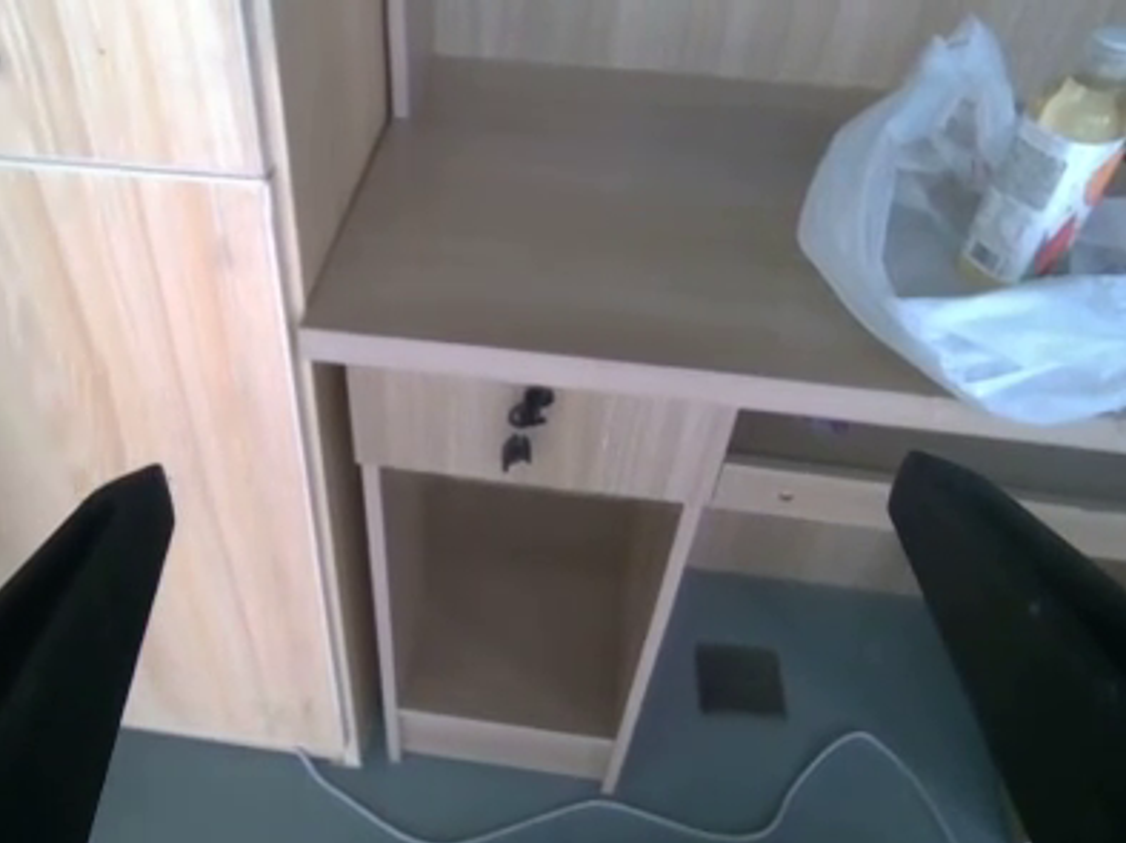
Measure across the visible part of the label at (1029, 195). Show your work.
Physical span ≈ 7.0 cm
Endpoints: (994, 178), (1084, 222)
Span in the image = √((1084 − 994)² + (222 − 178)²) = 100 px
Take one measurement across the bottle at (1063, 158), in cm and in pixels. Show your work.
Physical span ≈ 7.1 cm
Endpoints: (1018, 134), (1108, 183)
Span in the image = √((1108 − 1018)² + (183 − 134)²) = 102 px
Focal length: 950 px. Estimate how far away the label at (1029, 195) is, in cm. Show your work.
Distance from the camera = focal length × physical span ÷ span in the image = 950 × 7.0 ÷ 100 = 66.5 cm
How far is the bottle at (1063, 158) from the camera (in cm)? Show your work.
Distance from the camera = focal length × physical span ÷ span in the image = 950 × 7.1 ÷ 102 = 66.1 cm
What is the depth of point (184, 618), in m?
0.940
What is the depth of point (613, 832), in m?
1.109
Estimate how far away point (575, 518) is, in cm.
125.0
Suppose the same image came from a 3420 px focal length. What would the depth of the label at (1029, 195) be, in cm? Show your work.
Distance from the camera = focal length × physical span ÷ span in the image = 3420 × 7.0 ÷ 100 = 239.4 cm
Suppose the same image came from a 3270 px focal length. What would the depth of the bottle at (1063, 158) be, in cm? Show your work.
Distance from the camera = focal length × physical span ÷ span in the image = 3270 × 7.1 ÷ 102 = 227.6 cm
